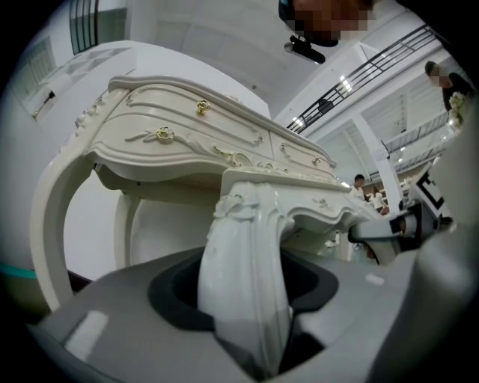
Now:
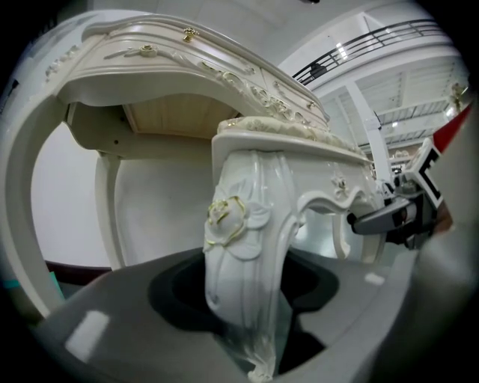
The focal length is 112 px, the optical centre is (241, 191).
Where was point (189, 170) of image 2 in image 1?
[201, 214]
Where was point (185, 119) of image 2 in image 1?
[201, 174]
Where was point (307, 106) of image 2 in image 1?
[313, 163]
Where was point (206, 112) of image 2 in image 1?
hidden
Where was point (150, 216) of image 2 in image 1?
[161, 252]
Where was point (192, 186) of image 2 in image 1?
[203, 229]
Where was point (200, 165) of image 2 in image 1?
[211, 210]
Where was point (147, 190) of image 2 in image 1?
[161, 228]
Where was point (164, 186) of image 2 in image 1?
[177, 227]
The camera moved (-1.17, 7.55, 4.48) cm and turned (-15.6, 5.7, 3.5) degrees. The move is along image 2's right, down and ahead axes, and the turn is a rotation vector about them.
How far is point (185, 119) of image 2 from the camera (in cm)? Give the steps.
Match in image 1: (201, 174)
Lens distortion: too large to triangulate
Depth by eye ≈ 29.7 cm
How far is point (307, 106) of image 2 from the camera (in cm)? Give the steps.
Match in image 1: (313, 163)
Lens distortion: too large to triangulate
Depth by eye ≈ 30.3 cm
